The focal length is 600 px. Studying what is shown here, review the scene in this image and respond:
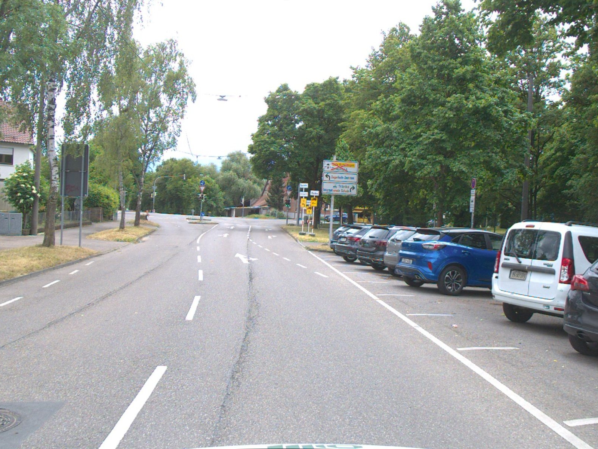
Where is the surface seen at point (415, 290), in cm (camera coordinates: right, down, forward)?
(269, 146, 1403)

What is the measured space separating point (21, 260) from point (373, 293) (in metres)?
10.9

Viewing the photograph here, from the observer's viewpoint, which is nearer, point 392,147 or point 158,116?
point 392,147

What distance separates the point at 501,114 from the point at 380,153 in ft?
17.6

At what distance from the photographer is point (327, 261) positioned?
854 inches

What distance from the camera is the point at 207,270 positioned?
18.1m

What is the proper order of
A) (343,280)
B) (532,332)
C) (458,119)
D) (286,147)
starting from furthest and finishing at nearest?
(286,147)
(458,119)
(343,280)
(532,332)

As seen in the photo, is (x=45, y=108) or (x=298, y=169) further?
(x=298, y=169)

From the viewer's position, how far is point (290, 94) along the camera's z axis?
5619 cm

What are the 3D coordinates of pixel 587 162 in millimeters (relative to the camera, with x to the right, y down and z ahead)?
(12579, -2576, 26661)

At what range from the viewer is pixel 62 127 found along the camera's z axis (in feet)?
74.1

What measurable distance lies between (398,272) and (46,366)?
997 cm

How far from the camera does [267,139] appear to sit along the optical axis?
55.0 metres

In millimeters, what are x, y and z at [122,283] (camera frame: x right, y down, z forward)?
(-4350, 1381, 14757)

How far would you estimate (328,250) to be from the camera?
29.2m

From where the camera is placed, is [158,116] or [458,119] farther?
[158,116]

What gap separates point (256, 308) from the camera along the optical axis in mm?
10505

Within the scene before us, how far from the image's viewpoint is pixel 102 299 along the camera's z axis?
468 inches

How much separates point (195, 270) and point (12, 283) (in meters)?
5.14

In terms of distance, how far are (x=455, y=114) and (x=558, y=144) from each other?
338 inches

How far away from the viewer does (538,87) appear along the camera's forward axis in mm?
35901

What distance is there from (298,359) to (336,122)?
5538 centimetres

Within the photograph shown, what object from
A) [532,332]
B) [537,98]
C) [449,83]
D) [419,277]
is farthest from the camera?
[537,98]
